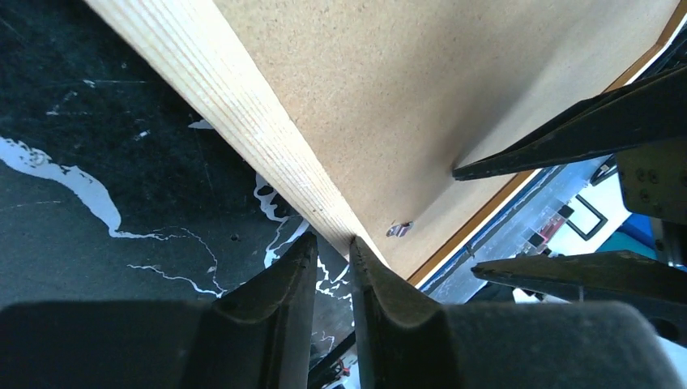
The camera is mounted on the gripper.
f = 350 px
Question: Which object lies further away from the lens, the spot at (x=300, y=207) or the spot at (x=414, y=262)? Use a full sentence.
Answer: When the spot at (x=300, y=207) and the spot at (x=414, y=262) are compared by camera distance, the farther is the spot at (x=414, y=262).

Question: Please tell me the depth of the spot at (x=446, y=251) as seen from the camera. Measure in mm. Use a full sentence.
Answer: The spot at (x=446, y=251) lies at roughly 283 mm from the camera.

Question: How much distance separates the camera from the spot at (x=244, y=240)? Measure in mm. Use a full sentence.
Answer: The picture puts the spot at (x=244, y=240) at a depth of 134 mm.

